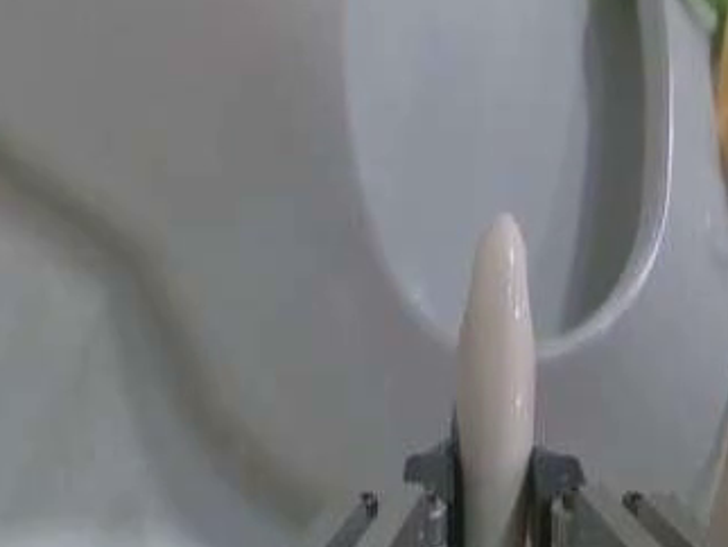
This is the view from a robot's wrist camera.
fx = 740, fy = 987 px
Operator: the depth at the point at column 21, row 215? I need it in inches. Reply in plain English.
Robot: The camera sees the point at column 21, row 215 at a depth of 10.5 in.
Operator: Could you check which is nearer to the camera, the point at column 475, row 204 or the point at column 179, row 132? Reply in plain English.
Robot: Of the point at column 179, row 132 and the point at column 475, row 204, the one nearer the lens is the point at column 179, row 132.
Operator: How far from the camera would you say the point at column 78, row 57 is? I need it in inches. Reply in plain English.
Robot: The estimated depth of the point at column 78, row 57 from the camera is 10.0 in.
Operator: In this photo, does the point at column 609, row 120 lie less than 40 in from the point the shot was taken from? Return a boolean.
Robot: True
